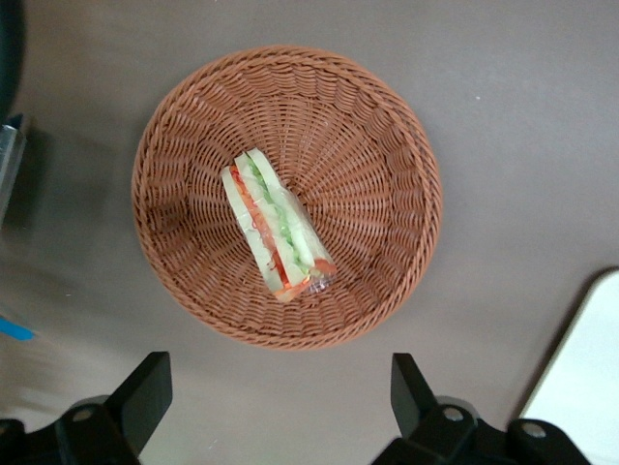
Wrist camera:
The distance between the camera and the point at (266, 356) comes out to forty-seven centimetres.
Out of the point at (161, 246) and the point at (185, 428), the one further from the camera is the point at (185, 428).
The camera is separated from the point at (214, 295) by forty-one centimetres.
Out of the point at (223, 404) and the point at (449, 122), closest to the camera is the point at (449, 122).
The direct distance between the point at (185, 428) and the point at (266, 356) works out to seventeen centimetres.
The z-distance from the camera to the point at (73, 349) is forty-nine centimetres.
